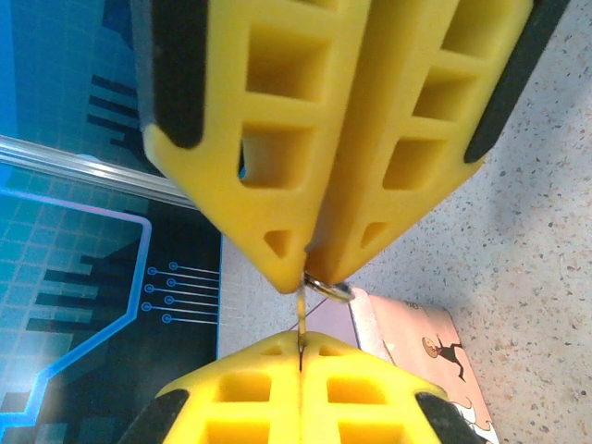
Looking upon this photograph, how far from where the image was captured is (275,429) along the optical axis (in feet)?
0.176

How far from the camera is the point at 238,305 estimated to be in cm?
59.7

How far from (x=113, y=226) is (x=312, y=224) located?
2.462 ft

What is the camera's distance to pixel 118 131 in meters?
0.679

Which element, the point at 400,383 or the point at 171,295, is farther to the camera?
the point at 171,295

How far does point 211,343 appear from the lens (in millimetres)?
681

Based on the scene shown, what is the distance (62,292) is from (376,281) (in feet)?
1.821

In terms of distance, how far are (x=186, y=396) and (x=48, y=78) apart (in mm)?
698

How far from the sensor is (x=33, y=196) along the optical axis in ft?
2.190

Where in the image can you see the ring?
(331,288)

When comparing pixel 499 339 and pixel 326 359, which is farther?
pixel 499 339

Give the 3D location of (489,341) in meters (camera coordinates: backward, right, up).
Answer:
(-0.212, 0.115, -0.071)

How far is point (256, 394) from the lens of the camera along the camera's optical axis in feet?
0.239

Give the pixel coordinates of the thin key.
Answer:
[302, 319]

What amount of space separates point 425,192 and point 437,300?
21.0cm

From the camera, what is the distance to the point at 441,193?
0.068m

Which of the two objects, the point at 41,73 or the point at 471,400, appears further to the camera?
the point at 41,73

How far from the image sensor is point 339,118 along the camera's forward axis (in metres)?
0.050

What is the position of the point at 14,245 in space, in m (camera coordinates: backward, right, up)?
(-0.609, -0.482, -0.041)
